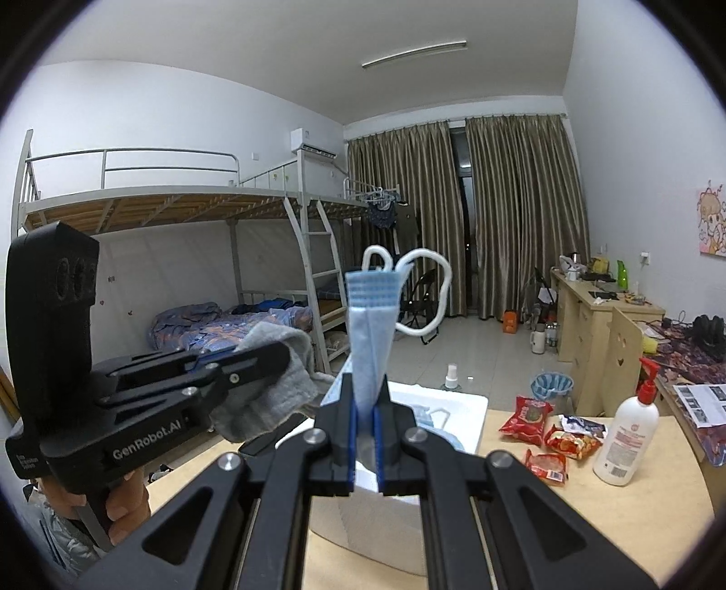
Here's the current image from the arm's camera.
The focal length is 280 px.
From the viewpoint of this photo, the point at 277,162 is 2.8 meters away.
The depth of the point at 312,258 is 3.4 meters.
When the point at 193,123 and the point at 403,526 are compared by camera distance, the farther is the point at 193,123.
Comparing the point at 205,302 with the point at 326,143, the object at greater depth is the point at 326,143.
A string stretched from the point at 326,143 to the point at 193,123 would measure 2.1 meters.
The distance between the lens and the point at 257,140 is 2.5 meters.
